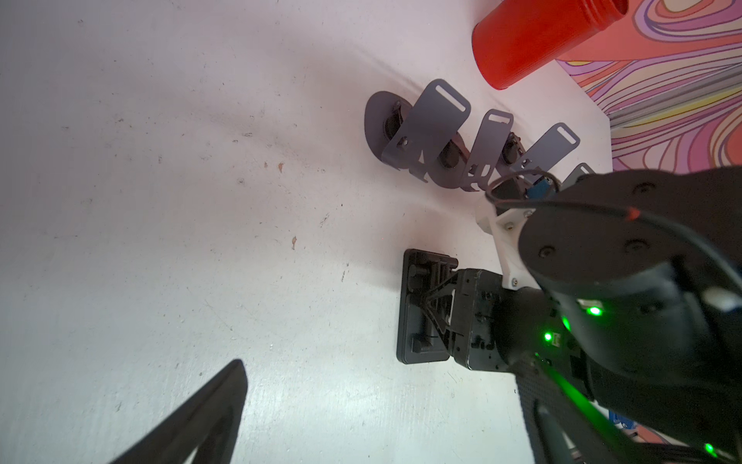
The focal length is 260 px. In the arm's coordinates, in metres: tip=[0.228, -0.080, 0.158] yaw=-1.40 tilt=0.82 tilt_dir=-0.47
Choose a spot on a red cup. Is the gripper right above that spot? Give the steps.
Red cup: at (529, 31)
Spot straight below the gripper: (277, 317)
Gap right in the image ≈ 0.285 m
Gap up in the image ≈ 0.331 m
Image right, in the arm's axes = (cos(yaw), sin(yaw)) = (cos(-1.40), sin(-1.40)) = (0.170, -0.985)
Image up, in the arm's axes = (-sin(yaw), cos(yaw)) = (0.985, 0.170)
Move = gap right * image right + gap up * image up = 0.285 * (0.170, -0.985) + 0.331 * (0.985, 0.170) = (0.374, -0.224) m
Goal = tip + move = (0.228, -0.080) + (0.374, -0.224) = (0.602, -0.304) m
Distance to move = sqrt(0.374^2 + (-0.224)^2) = 0.436 m
Lined up (within 0.02 m)? 0.436 >= 0.02, so no
